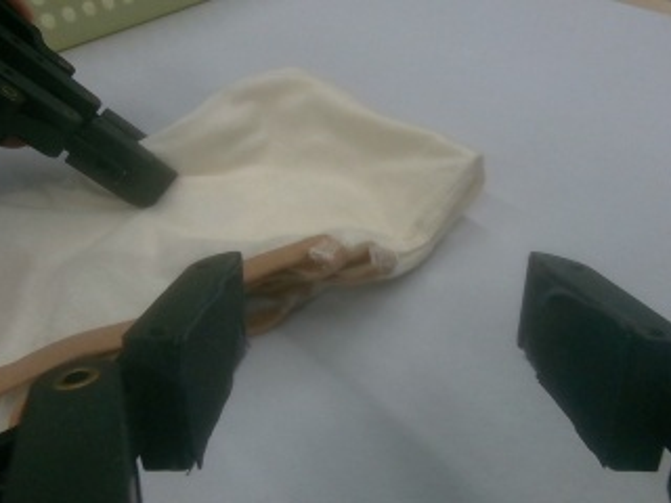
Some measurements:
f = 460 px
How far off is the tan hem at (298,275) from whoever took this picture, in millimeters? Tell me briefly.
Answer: The distance between the lens and the tan hem at (298,275) is 163 millimeters.
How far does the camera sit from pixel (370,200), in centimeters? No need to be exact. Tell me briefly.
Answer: Pixel (370,200) is at a depth of 20 centimeters.
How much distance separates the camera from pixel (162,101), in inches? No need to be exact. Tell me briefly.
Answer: Pixel (162,101) lies at roughly 11 inches from the camera.
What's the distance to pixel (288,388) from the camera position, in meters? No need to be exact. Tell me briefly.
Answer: The z-distance from the camera to pixel (288,388) is 0.16 meters.
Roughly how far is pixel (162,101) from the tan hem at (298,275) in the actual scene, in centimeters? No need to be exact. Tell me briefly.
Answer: The 3D distance between pixel (162,101) and the tan hem at (298,275) comes to 19 centimeters.
